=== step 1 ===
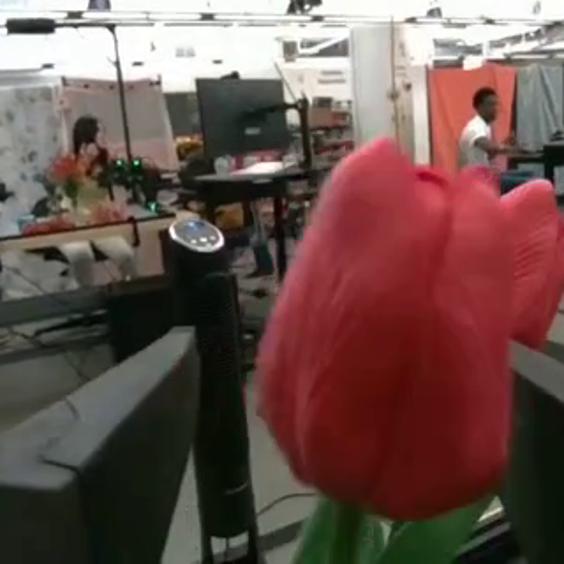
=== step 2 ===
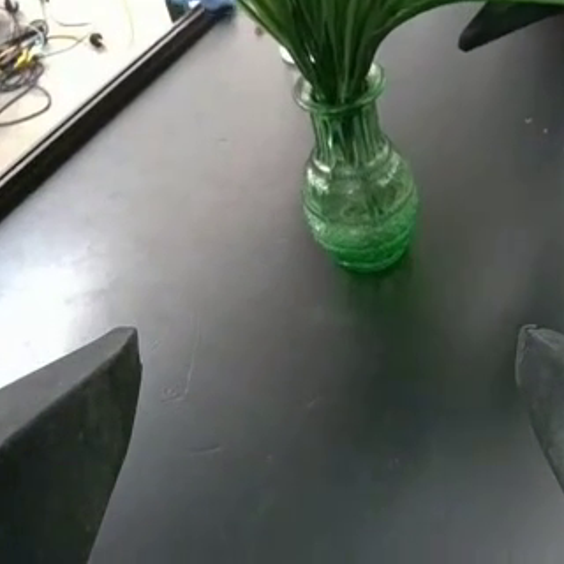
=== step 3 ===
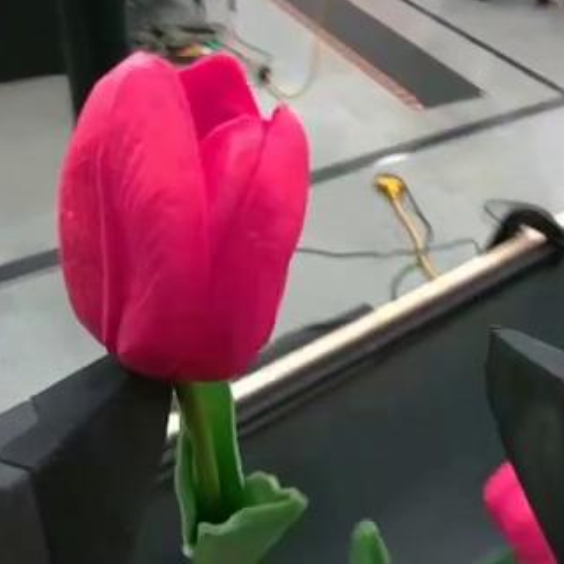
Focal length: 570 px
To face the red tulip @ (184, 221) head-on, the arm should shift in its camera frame up.
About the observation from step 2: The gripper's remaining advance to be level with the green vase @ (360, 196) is 0.222 m.
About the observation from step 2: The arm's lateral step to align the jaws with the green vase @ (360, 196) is 0.035 m to the right.
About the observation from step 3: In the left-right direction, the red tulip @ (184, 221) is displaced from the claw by 0.023 m to the left.
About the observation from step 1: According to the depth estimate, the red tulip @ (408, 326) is 0.078 m from the camera.
